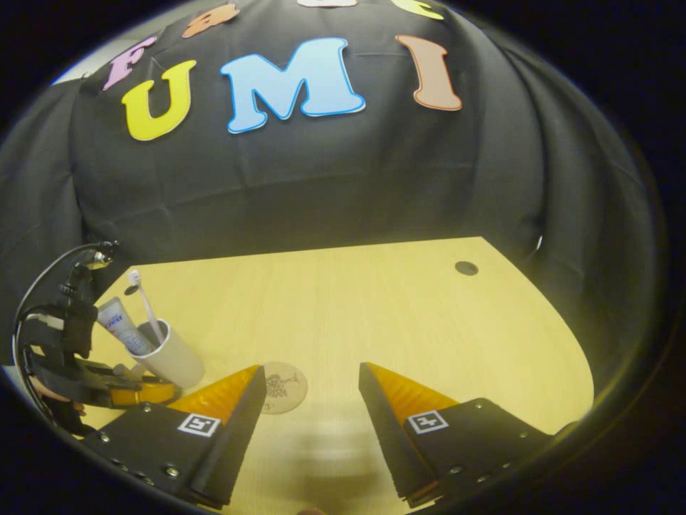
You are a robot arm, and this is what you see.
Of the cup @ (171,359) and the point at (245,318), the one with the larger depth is the point at (245,318).
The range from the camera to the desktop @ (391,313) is 14.0 inches.
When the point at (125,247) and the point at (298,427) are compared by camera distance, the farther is the point at (125,247).
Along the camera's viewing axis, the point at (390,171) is 20.7 inches out.
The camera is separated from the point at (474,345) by 10.7 inches.
